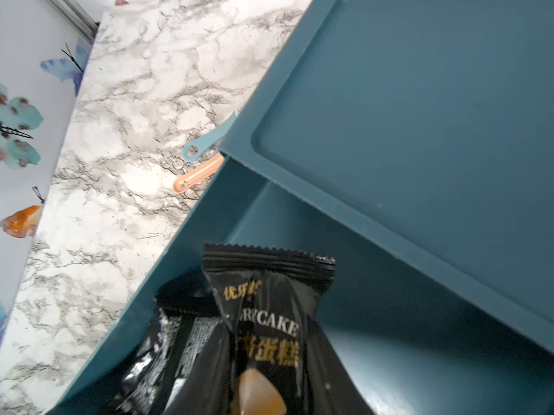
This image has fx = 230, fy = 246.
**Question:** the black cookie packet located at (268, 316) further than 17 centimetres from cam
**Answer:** No.

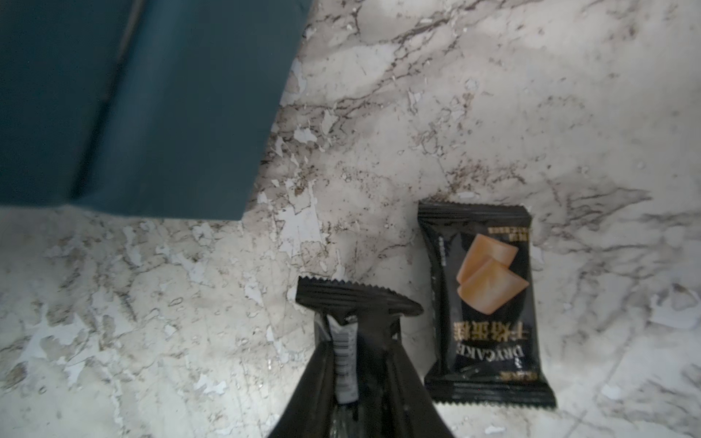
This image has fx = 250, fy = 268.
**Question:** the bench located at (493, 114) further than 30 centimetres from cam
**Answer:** No.

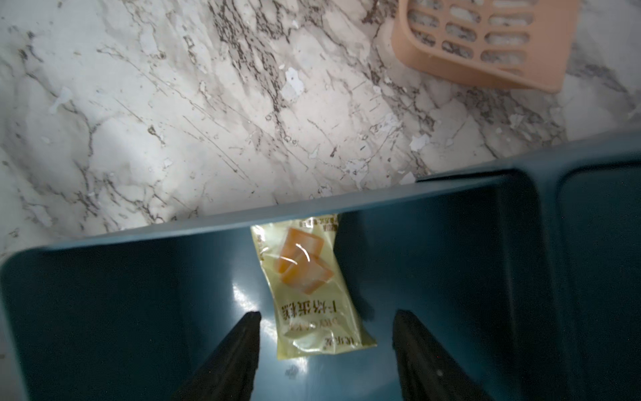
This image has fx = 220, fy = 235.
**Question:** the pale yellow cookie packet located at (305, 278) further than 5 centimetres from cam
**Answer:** Yes.

